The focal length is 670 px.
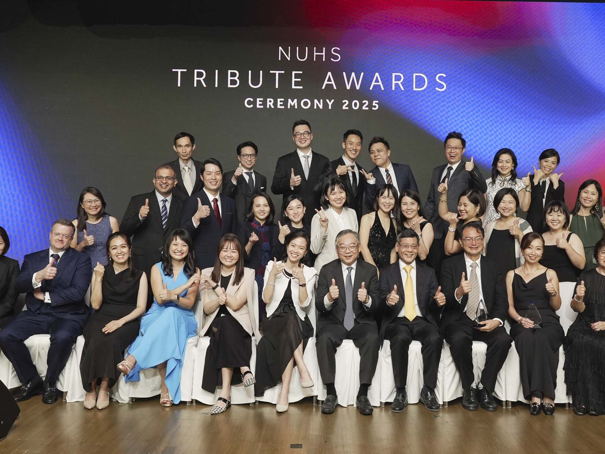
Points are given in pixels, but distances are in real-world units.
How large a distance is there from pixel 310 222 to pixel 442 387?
1.89 meters

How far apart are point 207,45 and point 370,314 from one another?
3616mm

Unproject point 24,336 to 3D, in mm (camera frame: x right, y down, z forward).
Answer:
(-1812, 718, 4502)

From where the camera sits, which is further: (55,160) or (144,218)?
(55,160)

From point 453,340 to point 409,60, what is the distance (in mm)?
3443

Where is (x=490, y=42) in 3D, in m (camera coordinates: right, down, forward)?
(1.92, -1.88, 6.68)

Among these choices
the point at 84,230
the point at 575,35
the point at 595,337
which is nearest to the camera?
the point at 595,337

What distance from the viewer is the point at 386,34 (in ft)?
22.0

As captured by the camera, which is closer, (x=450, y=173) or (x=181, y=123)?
(x=450, y=173)

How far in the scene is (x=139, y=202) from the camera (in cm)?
548

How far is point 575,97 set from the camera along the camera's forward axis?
6605 mm

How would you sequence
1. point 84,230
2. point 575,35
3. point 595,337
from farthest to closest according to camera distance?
point 575,35
point 84,230
point 595,337

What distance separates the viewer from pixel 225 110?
6773 millimetres

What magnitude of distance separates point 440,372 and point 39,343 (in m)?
2.66

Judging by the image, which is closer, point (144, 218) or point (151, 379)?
point (151, 379)

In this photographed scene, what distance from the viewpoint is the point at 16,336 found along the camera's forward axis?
175 inches

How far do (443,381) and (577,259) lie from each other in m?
1.43

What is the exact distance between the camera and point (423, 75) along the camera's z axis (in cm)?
668

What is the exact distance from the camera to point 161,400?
14.3 feet

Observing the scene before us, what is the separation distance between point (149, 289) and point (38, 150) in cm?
271

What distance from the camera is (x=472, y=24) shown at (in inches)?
263

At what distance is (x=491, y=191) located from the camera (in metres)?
5.47

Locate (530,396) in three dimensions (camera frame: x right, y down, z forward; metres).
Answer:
(1.48, 1.10, 4.22)
